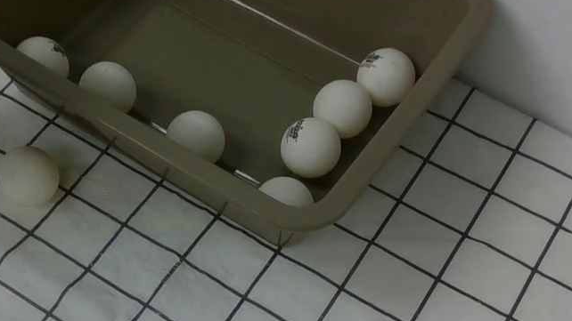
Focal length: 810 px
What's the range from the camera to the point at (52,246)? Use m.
0.523 meters
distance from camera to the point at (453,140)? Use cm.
59.3 centimeters
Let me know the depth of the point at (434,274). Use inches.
20.8 inches
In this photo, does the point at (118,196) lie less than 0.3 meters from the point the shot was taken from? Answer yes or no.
No
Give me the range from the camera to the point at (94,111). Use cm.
47.8 centimeters
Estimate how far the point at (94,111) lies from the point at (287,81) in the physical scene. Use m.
0.178 meters
